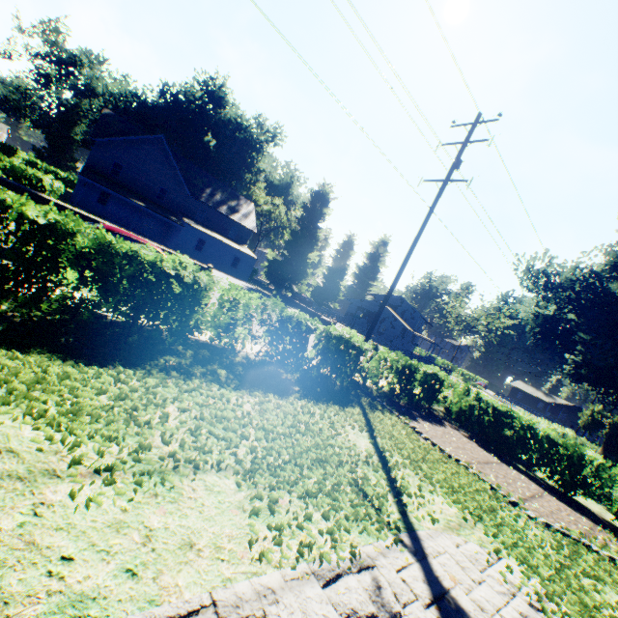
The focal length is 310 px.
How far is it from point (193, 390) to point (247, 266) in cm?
3709

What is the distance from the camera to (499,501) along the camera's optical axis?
23.5 ft

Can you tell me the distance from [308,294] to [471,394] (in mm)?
46275

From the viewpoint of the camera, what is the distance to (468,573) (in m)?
4.18

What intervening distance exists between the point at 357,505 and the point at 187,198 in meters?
41.8

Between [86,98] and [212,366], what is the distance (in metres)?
79.7

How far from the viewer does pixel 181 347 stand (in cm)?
700

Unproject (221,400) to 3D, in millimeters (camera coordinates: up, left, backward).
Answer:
(-1639, 1570, -5551)

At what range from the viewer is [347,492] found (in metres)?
4.55

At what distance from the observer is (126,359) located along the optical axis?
530 cm

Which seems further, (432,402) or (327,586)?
(432,402)

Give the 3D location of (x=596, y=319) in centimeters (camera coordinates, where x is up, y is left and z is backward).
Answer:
(-66, -1880, -2022)

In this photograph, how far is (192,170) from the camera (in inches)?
1650

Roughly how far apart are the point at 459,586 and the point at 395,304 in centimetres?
6187

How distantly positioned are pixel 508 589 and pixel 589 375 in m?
26.6

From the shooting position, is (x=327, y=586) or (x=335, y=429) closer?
(x=327, y=586)

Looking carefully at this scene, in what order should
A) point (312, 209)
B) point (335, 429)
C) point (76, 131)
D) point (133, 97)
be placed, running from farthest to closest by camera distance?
point (76, 131), point (133, 97), point (312, 209), point (335, 429)

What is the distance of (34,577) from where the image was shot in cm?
200

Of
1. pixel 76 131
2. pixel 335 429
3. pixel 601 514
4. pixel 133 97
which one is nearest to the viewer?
pixel 335 429

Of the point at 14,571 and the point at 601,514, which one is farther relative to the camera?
the point at 601,514

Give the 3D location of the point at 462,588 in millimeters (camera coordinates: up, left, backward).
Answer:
(-3454, -1891, -3818)

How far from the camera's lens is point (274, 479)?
13.3 ft

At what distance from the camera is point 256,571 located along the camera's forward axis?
2771 mm
